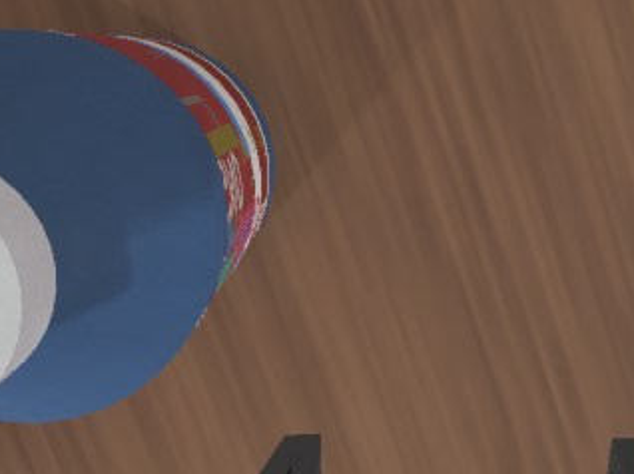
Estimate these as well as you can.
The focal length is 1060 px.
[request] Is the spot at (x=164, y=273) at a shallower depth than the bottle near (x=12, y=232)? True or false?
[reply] False.
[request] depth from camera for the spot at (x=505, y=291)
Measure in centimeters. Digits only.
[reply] 26.0
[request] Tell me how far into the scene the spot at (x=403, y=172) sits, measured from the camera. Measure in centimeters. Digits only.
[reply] 25.6
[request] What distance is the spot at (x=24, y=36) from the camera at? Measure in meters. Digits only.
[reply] 0.155
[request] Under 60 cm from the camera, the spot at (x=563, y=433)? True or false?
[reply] True.
